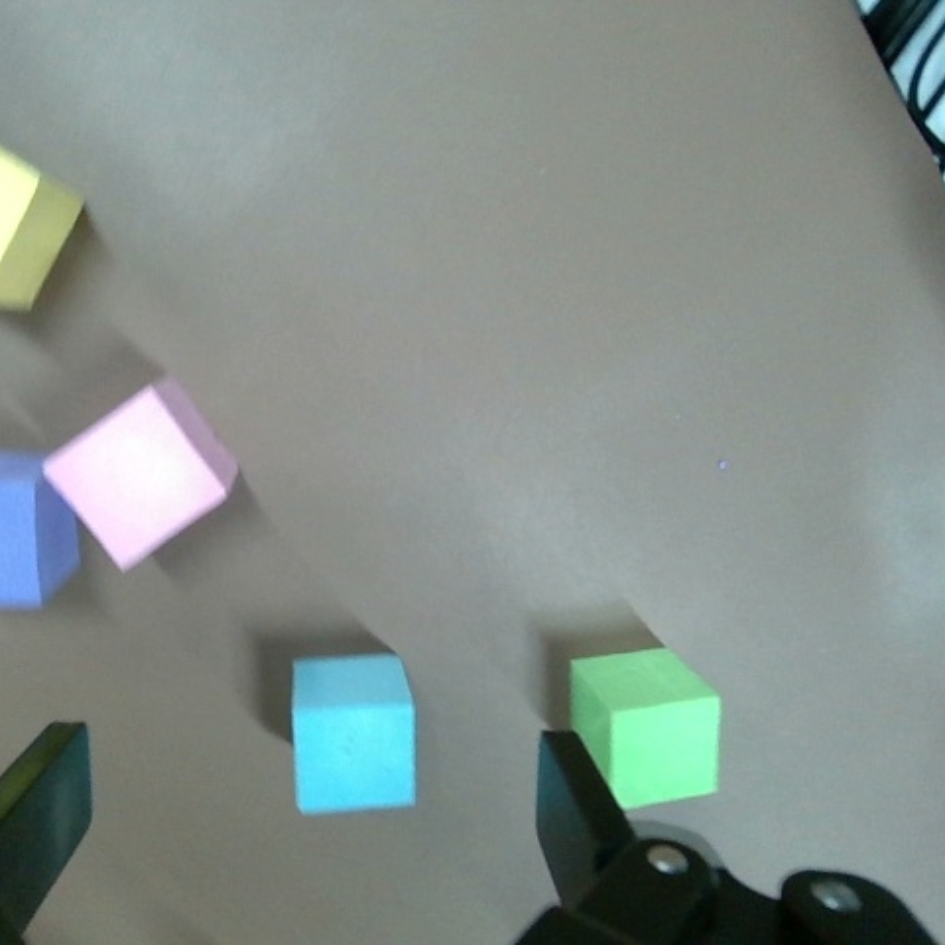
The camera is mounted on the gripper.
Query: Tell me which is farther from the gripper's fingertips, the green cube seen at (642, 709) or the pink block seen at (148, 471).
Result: the green cube
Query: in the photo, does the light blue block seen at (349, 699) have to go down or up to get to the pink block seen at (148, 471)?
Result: up
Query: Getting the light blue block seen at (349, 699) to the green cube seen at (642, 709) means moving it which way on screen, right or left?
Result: right
